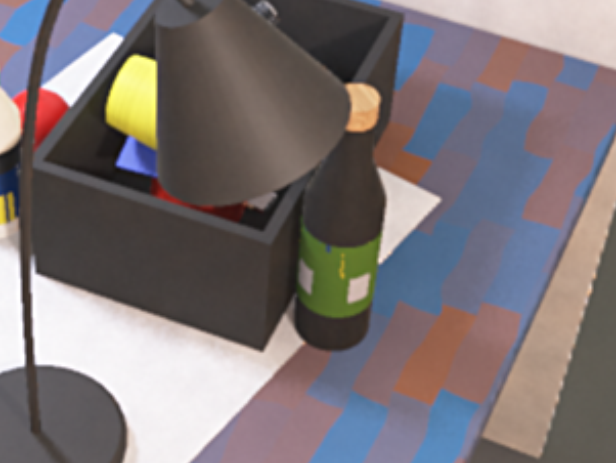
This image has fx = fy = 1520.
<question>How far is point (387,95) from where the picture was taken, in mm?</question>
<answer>1334</answer>
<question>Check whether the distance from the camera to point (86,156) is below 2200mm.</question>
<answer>yes</answer>
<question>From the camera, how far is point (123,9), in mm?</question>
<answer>1475</answer>
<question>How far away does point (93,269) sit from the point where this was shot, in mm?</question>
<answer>1187</answer>
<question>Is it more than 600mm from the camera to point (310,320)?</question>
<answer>yes</answer>
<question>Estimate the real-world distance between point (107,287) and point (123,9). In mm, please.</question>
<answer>382</answer>
